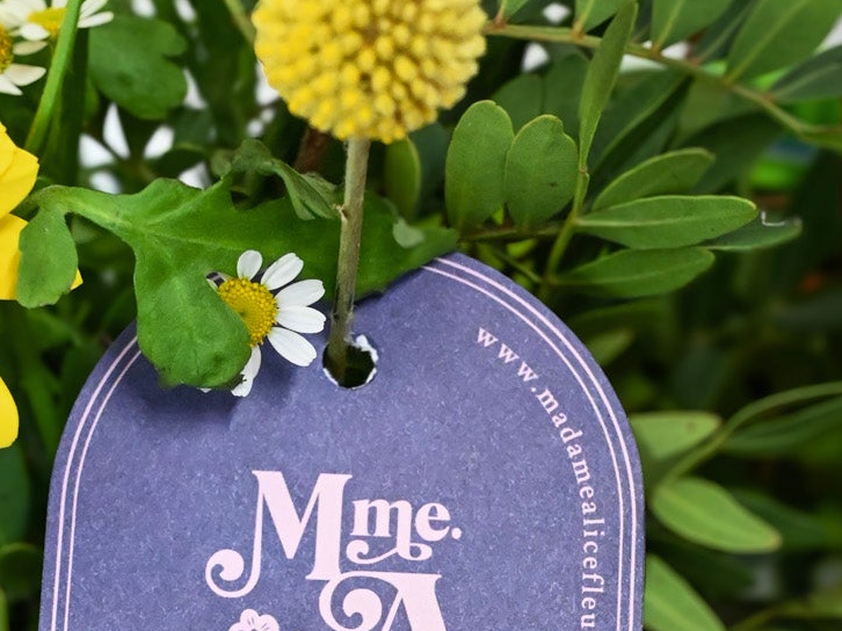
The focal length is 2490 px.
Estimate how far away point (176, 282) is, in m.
0.264
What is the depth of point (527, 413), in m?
0.281
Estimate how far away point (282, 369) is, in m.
0.283
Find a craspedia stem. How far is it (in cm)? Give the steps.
Pixel: (347, 258)
Edges: (338, 383), (358, 133)
Size in pixels = √((358 - 338)² + (383 - 133)²) = 251 px
True size ≈ 2.6 cm
Distance from the camera = focal length · true size / size in pixels = 2490 · 2.6 / 251 = 25.8 cm
